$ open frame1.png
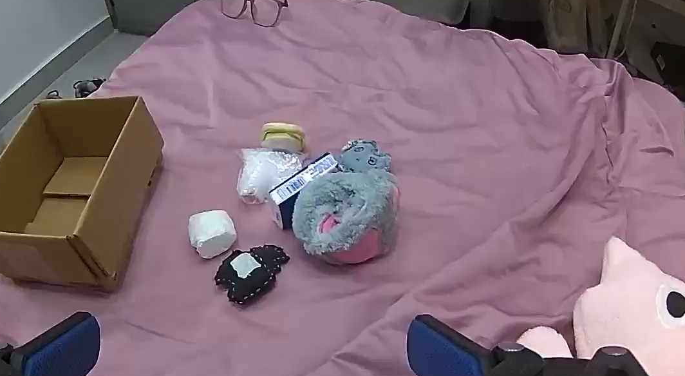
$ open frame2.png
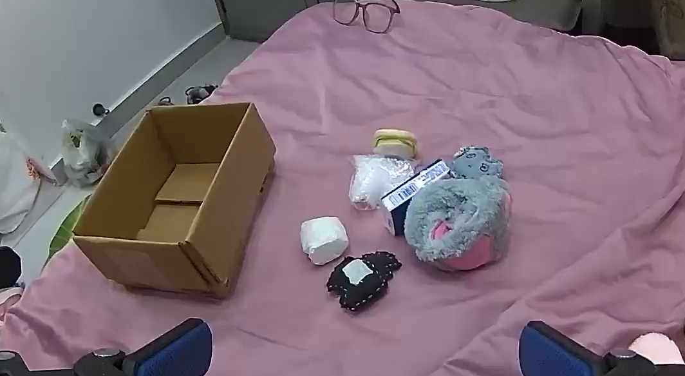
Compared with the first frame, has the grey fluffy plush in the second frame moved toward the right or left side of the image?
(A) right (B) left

(A) right

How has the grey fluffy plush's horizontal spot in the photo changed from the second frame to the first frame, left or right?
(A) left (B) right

(A) left

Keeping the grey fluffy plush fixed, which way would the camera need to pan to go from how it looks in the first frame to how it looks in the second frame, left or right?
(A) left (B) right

(A) left

